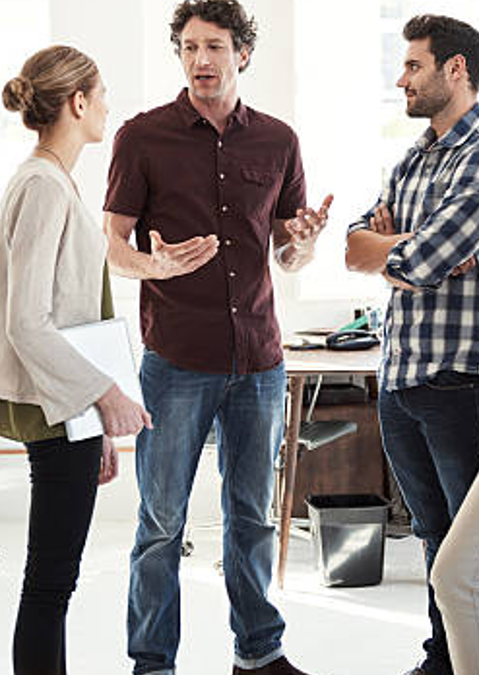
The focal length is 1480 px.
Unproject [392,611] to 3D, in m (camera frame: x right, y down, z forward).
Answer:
(0.57, 1.02, 5.49)

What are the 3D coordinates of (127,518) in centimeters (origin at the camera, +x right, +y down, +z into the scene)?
(-57, 92, 757)

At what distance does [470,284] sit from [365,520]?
2.31 metres

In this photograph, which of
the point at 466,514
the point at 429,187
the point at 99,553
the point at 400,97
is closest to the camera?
the point at 466,514

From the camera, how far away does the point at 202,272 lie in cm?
414

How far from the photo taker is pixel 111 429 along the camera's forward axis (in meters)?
3.39

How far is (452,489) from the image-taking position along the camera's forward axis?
3885 mm

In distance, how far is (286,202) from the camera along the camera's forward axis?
440 centimetres

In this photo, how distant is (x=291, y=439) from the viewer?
6019 millimetres

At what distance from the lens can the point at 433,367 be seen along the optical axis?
150 inches

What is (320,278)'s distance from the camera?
7.72 metres

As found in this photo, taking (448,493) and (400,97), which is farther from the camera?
(400,97)

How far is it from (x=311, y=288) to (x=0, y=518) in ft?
6.51

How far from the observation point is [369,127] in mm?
7821

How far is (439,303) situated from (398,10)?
4.74m

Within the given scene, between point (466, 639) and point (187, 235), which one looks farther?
point (187, 235)

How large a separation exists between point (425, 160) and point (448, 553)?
1155 millimetres

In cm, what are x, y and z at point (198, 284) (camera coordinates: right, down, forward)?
(-11, -15, 414)

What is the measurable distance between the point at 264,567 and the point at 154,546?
40cm

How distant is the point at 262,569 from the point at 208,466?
332 centimetres

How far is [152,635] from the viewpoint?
166 inches

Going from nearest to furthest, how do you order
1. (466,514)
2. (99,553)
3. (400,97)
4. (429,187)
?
(466,514)
(429,187)
(99,553)
(400,97)

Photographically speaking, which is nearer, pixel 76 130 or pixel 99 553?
pixel 76 130
